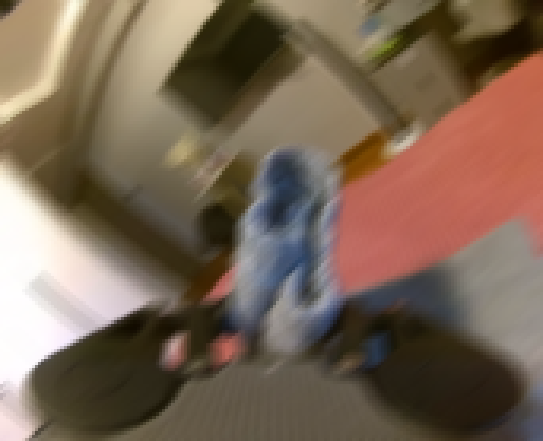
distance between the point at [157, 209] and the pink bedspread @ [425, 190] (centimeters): 297
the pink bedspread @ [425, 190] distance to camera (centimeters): 39
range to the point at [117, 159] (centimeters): 239
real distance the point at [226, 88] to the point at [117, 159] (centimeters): 167
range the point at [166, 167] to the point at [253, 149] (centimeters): 97
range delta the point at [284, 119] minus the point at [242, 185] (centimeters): -44
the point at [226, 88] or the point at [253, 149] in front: point at [226, 88]
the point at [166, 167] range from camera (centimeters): 232
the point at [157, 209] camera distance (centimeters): 281
